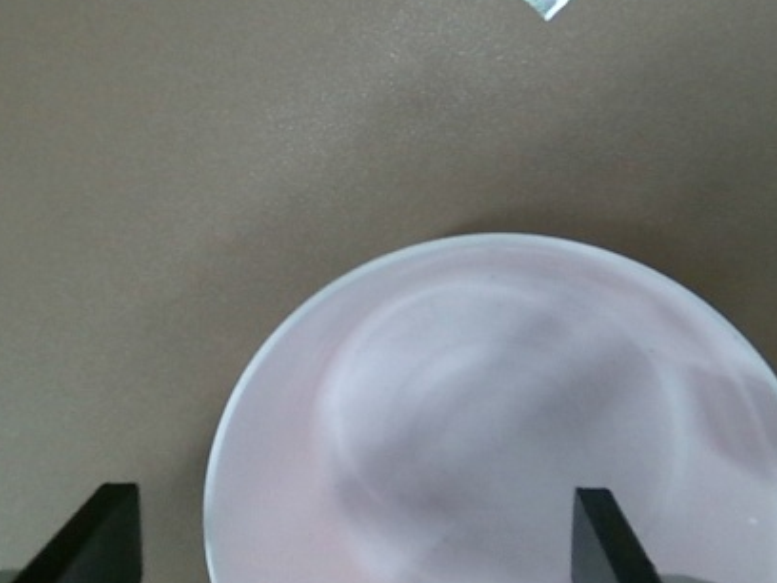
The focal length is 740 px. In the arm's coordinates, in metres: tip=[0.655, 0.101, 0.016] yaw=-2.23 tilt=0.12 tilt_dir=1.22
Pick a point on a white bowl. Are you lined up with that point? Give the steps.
White bowl: pixel (414, 429)
Where the gripper would land: (374, 462)
Offset right in the image ~ 0.010 m
Offset up in the image ~ 0.008 m
Image right, in the arm's axes = (cos(yaw), sin(yaw)) = (cos(-2.23), sin(-2.23)) = (-0.612, -0.790)
Image up, in the arm's axes = (-sin(yaw), cos(yaw)) = (0.790, -0.612)
Move = offset right * image right + offset up * image up = 0.010 * (-0.612, -0.790) + 0.008 * (0.790, -0.612) = (0.000, -0.013) m
Target = tip + move = (0.655, 0.101) + (0.000, -0.013) = (0.655, 0.088) m
Length of the move = sqrt(0.000**2 + (-0.013)**2) = 0.013 m
Lined up (within 0.02 m)? 0.013 < 0.02, so yes
